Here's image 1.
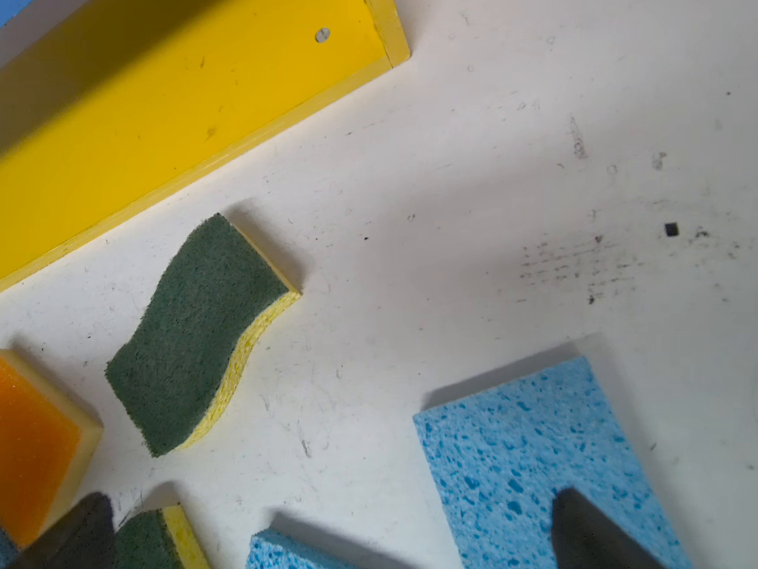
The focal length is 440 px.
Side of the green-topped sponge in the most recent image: left.
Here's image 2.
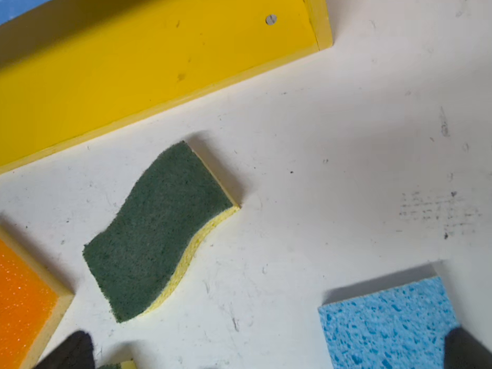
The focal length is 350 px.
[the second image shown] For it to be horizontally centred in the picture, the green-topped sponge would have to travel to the right.
